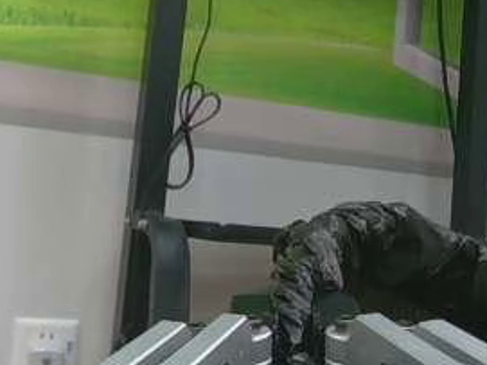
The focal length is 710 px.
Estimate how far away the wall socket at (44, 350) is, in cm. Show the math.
Physical size ≈ 8.3 cm
Edges: (11, 349), (75, 352)
Size in the image = √((75 − 11)² + (352 − 349)²) = 64 px
Depth = focal length × physical size / size in the image = 710 × 8.3 / 64 = 92.1 cm
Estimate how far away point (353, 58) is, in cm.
115.9
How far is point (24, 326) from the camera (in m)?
0.94
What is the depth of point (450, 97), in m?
1.18
